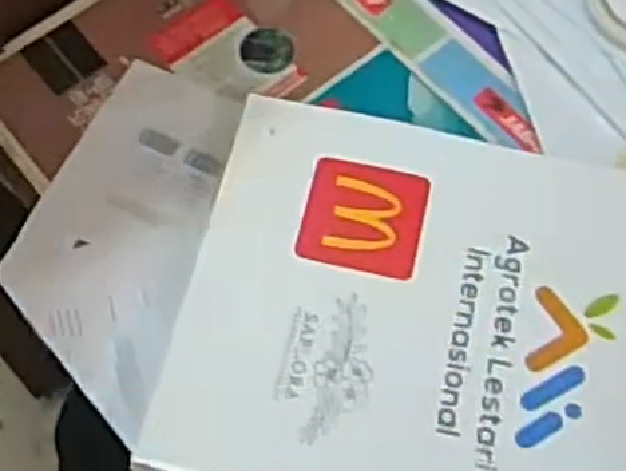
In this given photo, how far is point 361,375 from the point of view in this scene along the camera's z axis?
498 mm

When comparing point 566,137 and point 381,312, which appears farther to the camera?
point 566,137

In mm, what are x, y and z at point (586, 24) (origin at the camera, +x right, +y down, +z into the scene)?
(169, -131, 626)

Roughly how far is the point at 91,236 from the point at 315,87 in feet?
0.55

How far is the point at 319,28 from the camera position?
0.64 meters

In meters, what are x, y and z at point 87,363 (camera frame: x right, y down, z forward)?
(-0.123, 0.070, 0.536)

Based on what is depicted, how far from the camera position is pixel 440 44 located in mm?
635

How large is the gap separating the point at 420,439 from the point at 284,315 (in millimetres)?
91

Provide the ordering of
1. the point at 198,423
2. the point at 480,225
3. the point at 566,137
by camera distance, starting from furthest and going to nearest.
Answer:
the point at 566,137 > the point at 480,225 > the point at 198,423

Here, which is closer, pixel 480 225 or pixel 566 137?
pixel 480 225

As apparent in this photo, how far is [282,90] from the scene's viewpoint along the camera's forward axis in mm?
618

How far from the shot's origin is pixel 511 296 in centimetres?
52.0

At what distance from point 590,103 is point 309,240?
20.3 cm

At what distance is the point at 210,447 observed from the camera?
0.48m

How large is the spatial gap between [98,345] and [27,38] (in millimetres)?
218

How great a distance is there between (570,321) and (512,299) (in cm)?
3.0

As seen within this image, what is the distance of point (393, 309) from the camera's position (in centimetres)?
51.6

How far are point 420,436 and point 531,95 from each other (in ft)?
0.78

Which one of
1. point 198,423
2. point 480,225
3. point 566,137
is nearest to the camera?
point 198,423

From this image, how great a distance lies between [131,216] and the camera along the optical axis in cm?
57.4

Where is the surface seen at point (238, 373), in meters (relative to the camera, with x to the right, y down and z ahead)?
(-0.037, 0.068, 0.491)

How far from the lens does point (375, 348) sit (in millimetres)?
505
